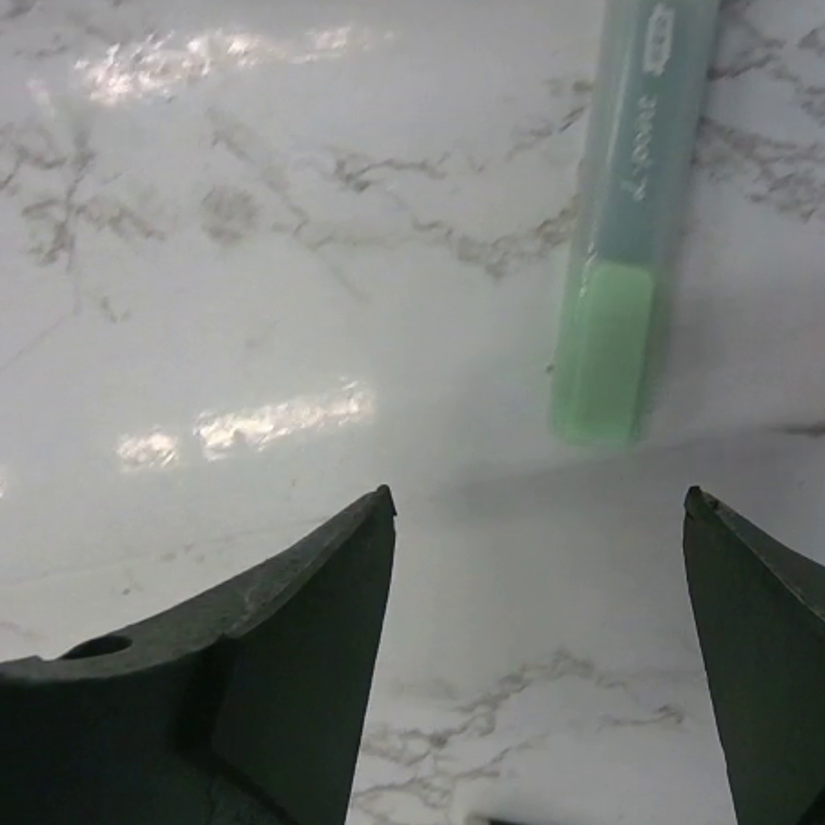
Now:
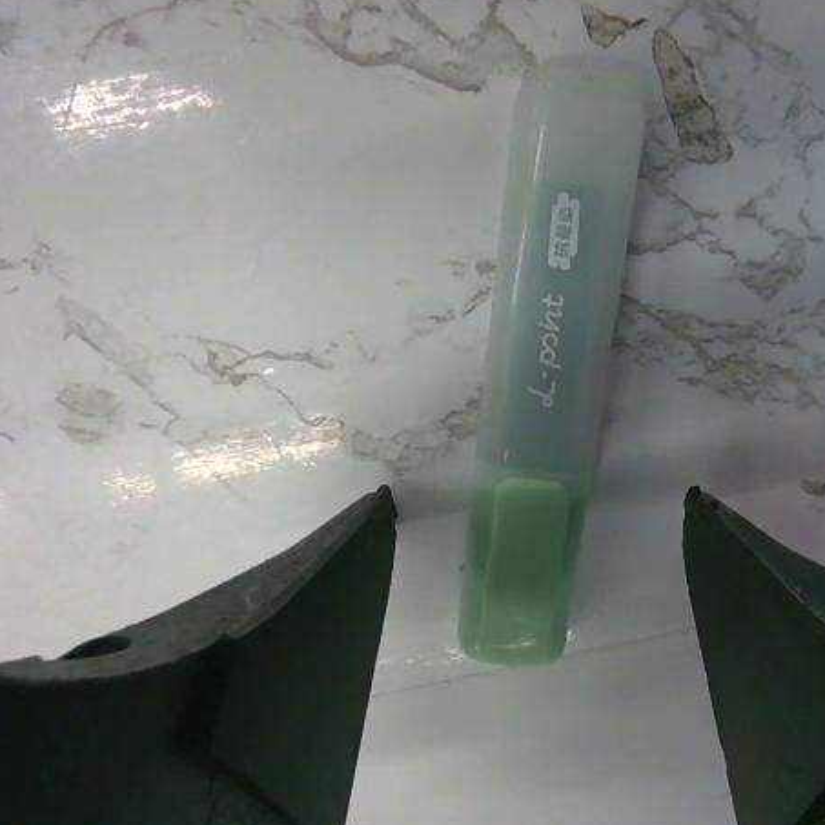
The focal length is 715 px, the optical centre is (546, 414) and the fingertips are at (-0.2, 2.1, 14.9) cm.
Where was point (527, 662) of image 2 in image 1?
[612, 438]
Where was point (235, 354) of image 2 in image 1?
[361, 162]
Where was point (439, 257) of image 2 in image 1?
[542, 75]
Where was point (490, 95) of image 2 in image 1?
out of view
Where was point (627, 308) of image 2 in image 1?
[703, 129]
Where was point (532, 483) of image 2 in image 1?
[621, 270]
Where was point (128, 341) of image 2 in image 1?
[267, 149]
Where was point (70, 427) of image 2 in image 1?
[212, 228]
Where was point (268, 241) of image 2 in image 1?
[392, 56]
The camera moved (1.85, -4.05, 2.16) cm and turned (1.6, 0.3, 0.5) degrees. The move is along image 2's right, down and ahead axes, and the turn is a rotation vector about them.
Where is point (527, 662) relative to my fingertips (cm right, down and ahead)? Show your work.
In image 1: (612, 438)
Lens distortion: small
With the camera's turn undone = (612, 438) rotated by (-1.6, -0.3, -0.5) degrees = (609, 457)
Parallax in y = 457 - 662 = -205 px
Pixels from centre = 457 - 414 = 43 px
Depth = (focal length * move down - pixels from centre * move ahead) / parallax = (715 * (-4.05) - 43 * 2.16) / (-205) = (-2895.75 - 92.88) / (-205) = -2988.63 / (-205) = 14.6 cm
Right of the camera = (x - centre x) * depth / focal length = (527 - 546) * 14.6 / 715 = -0.4 cm
Down from the camera = (y - centre y) * depth / focal length = (662 - 414) * 14.6 / 715 = 5.1 cm
From the fingertips = (right, down, depth) - fingertips = (-0.4, 5.1, 14.6) - (-0.2, 2.1, 14.9) = (-0.2, 3.0, -0.3) cm
Between the fingers? maybe
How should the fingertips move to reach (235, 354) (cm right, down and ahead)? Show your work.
In image 1: (361, 162)
Lens distortion: small
With the camera's turn undone = (361, 162) rotated by (-1.6, -0.3, -0.5) degrees = (357, 186)
Parallax in y = 186 - 354 = -168 px
Pixels from centre = 186 - 414 = -228 px
Depth = (focal length * move down - pixels from centre * move ahead) / parallax = (715 * (-4.05) - (-228) * 2.16) / (-168) = (-2895.75 - (-492.48)) / (-168) = -2403.27 / (-168) = 14.3 cm
Right of the camera = (x - centre x) * depth / focal length = (235 - 546) * 14.3 / 715 = -6.2 cm
Down from the camera = (y - centre y) * depth / focal length = (354 - 414) * 14.3 / 715 = -1.2 cm
From the fingertips = (right, down, depth) - fingertips = (-6.2, -1.2, 14.3) - (-0.2, 2.1, 14.9) = (-6.0, -3.3, -0.6) cm
Between the fingers? no
